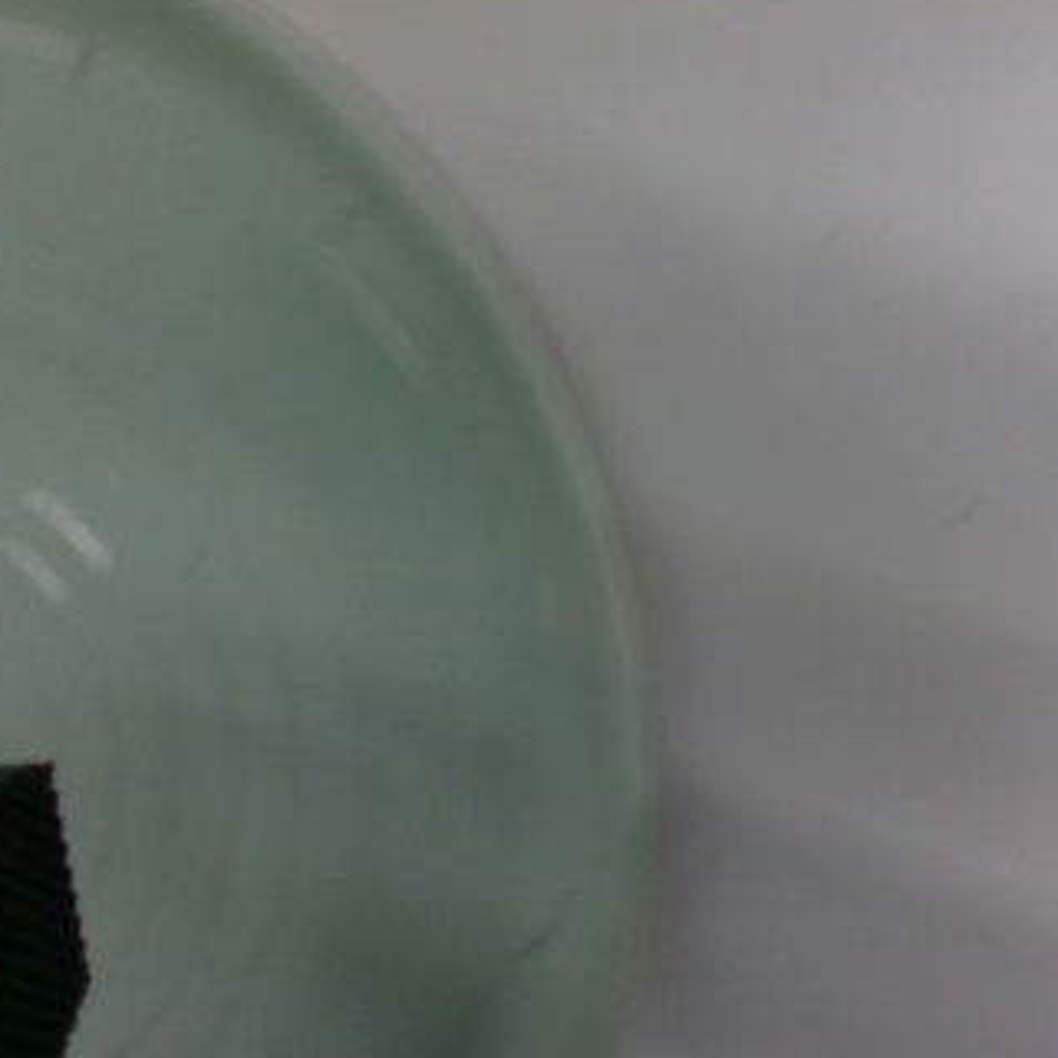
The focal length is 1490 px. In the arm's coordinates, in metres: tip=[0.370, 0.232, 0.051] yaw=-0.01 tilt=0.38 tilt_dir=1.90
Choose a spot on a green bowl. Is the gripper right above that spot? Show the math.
Green bowl: at (235, 433)
Going straight down, the gripper lands at: (742, 773)
Offset right in the picture ~ -0.055 m
Offset up in the picture ~ 0.036 m
Picture right, in the arm's axes = (cos(yaw), sin(yaw)) = (cos(-0.01), sin(-0.01)) = (1.000, -0.010)
Picture up, in the arm's axes = (-sin(yaw), cos(yaw)) = (0.010, 1.000)
Move = offset right * picture right + offset up * picture up = -0.055 * (1.000, -0.010) + 0.036 * (0.010, 1.000) = (-0.055, 0.037) m
New position = tip + move = (0.370, 0.232) + (-0.055, 0.037) = (0.315, 0.269) m
Distance to move = sqrt((-0.055)**2 + 0.037**2) = 0.066 m
Lined up (within 0.02 m)? 0.066 >= 0.02, so no
